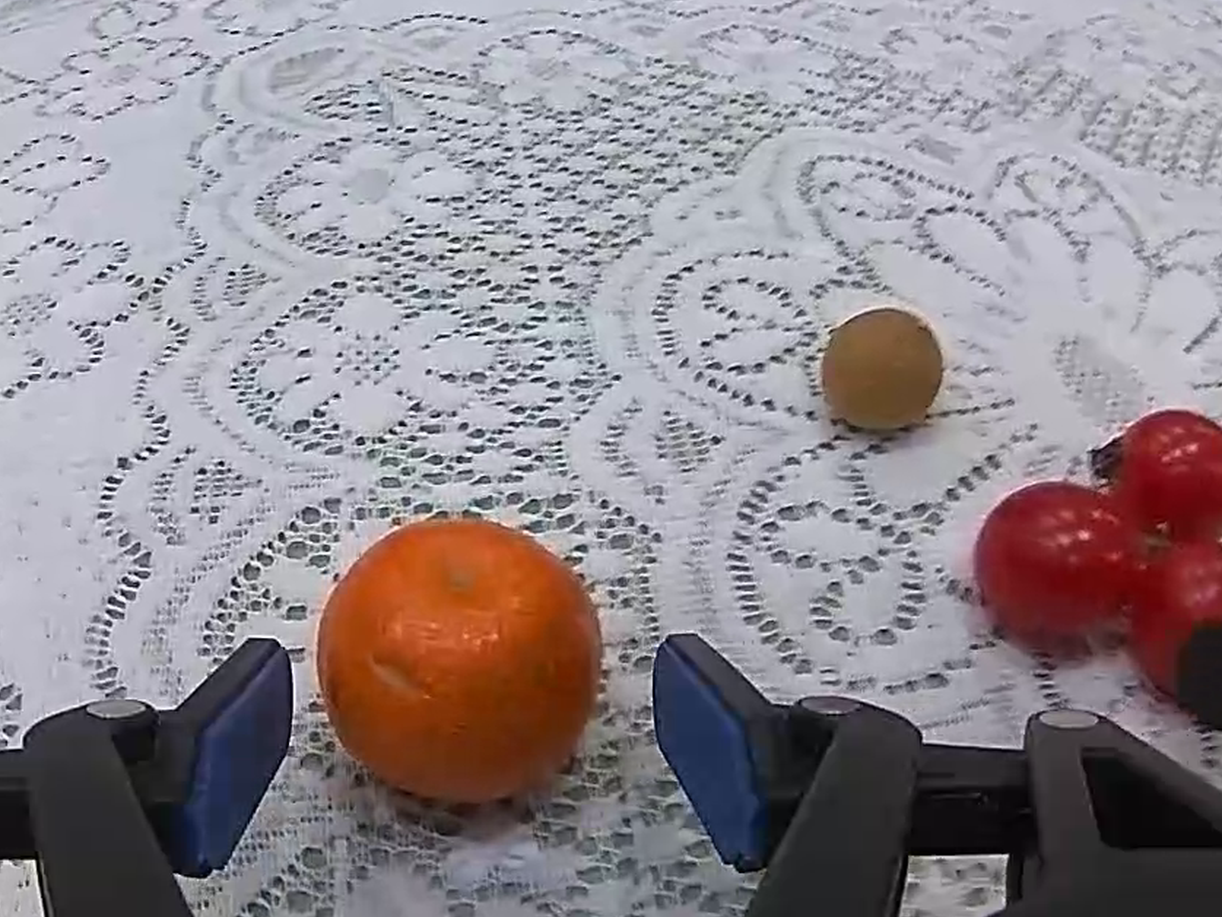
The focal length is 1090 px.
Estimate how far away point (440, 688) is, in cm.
14.9
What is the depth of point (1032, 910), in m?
0.061
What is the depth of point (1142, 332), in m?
0.249
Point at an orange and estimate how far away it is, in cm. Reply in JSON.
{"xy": [459, 662], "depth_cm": 15.0}
